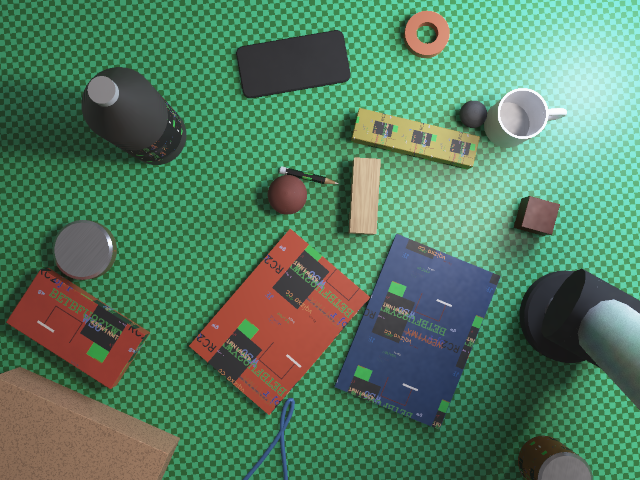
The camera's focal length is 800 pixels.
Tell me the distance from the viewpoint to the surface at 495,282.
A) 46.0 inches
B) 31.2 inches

A)

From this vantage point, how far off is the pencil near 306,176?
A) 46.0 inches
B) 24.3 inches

A)

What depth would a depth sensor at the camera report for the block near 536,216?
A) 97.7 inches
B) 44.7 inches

B)

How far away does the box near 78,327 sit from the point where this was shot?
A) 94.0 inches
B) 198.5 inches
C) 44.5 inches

C)

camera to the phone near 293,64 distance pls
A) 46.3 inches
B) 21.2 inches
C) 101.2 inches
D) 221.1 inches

A)

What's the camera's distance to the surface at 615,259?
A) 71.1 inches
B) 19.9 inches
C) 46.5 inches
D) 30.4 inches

C)

